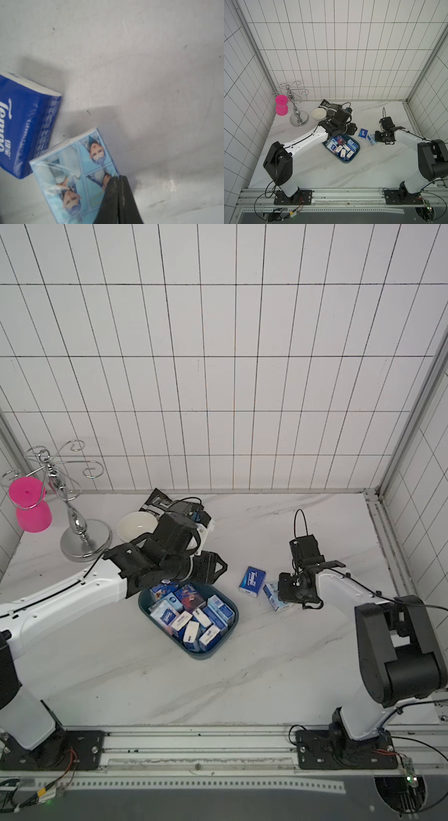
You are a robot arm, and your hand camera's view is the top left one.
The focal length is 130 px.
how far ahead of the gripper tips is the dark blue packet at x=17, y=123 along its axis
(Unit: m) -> Something like 0.021 m.
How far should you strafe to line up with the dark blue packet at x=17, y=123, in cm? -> I'd say 8.0 cm to the left.
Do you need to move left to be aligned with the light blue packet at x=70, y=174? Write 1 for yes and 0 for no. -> 1
